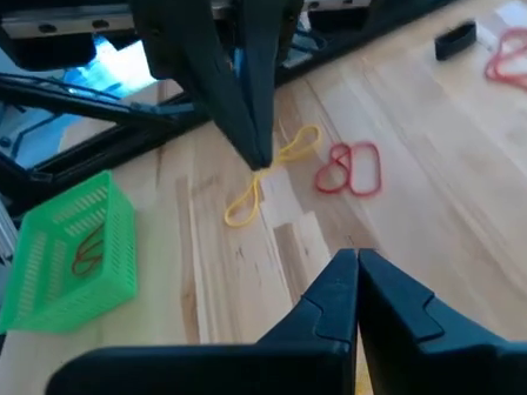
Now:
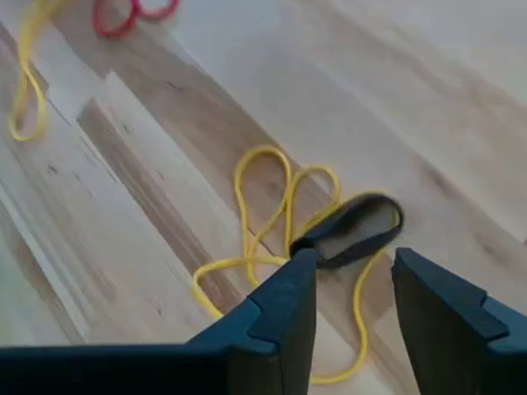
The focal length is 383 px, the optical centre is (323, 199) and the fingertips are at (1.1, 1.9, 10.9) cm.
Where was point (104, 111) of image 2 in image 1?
[295, 233]
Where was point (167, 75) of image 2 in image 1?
[349, 231]
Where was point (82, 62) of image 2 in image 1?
[295, 197]
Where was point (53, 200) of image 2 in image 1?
[230, 272]
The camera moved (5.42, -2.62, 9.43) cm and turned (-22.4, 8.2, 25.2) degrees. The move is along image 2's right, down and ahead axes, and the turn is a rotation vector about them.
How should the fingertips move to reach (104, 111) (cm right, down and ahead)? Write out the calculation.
Match in image 1: (295, 233)
Lens distortion: small
Corrected for the turn = (295, 233) rotated by (22.4, -8.2, -25.2) degrees = (222, 106)
Parallax in x = 222 − 104 = 118 px
Pixels from centre = 222 − 323 = -101 px
Depth = (focal length × move right − pixels from centre × move ahead) ÷ parallax = (383 × 5.42 − (-101) × 9.43) ÷ 118 = (2075.86 − (-952.43)) ÷ 118 = 3028.29 ÷ 118 = 25.7 cm
Right of the camera ≈ -14.9 cm
Down from the camera ≈ -6.0 cm
Offset = (right, down, depth) − fingertips = (-14.9, -6.0, 25.7) − (1.1, 1.9, 10.9) = (-16.0, -7.9, 14.8) cm
Between the fingers? no
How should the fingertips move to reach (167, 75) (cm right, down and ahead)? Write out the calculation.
Match in image 1: (349, 231)
Lens distortion: small
Corrected for the turn = (349, 231) rotated by (22.4, -8.2, -25.2) degrees = (273, 79)
Parallax in x = 273 − 167 = 106 px
Pixels from centre = 273 − 323 = -50 px
Depth = (focal length × move right − pixels from centre × move ahead) ÷ parallax = (383 × 5.42 − (-50) × 9.43) ÷ 106 = (2075.86 − (-471.5)) ÷ 106 = 2547.36 ÷ 106 = 24.0 cm
Right of the camera = (x − centre x) × depth ÷ focal length = (167 − 323) × 24.0 ÷ 383 = -9.8 cm
Down from the camera = (y − centre y) × depth ÷ focal length = (75 − 199) × 24.0 ÷ 383 = -7.8 cm
Offset = (right, down, depth) − fingertips = (-9.8, -7.8, 24.0) − (1.1, 1.9, 10.9) = (-10.9, -9.7, 13.1) cm
Between the fingers? no
